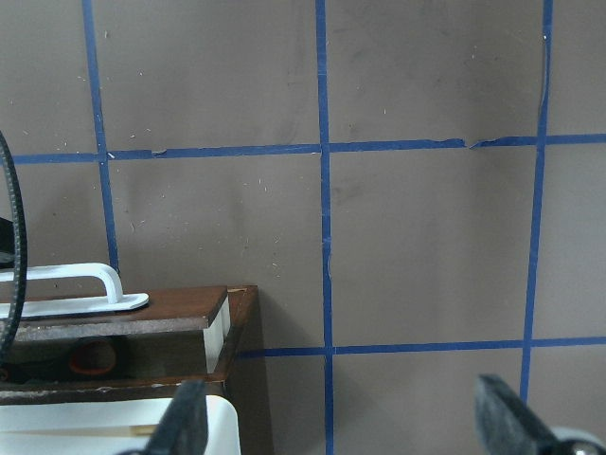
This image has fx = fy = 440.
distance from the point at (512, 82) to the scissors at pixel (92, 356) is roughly 19 inches
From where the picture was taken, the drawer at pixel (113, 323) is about 14 inches away.
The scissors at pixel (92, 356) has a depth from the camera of 15 inches.
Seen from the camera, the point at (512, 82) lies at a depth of 19 inches.
